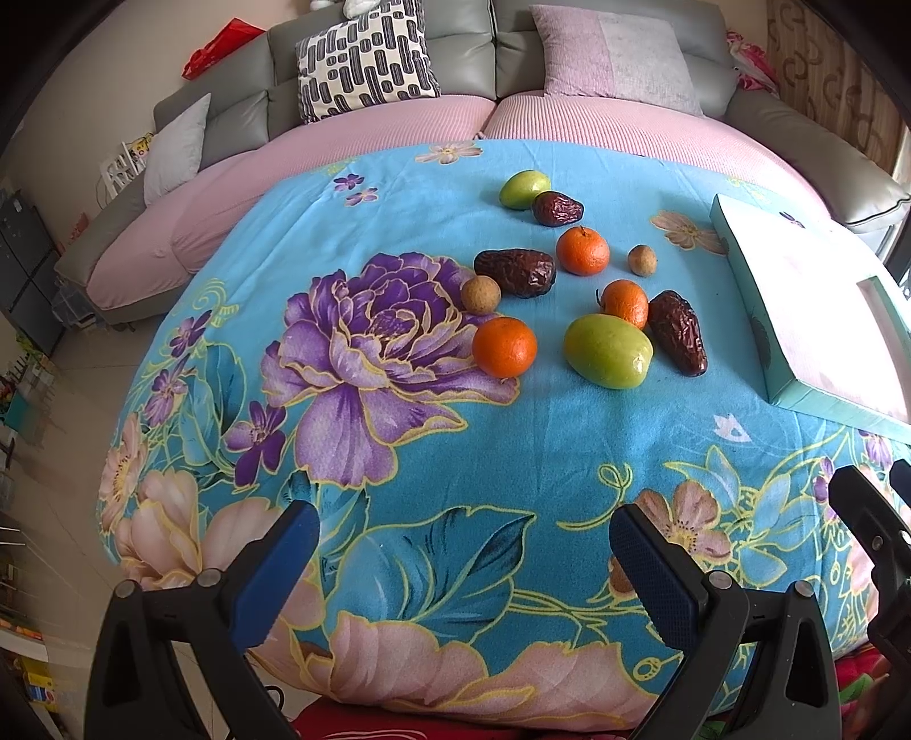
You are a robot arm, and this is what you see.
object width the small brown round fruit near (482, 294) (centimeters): 2.6
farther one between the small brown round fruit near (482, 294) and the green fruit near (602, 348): small brown round fruit
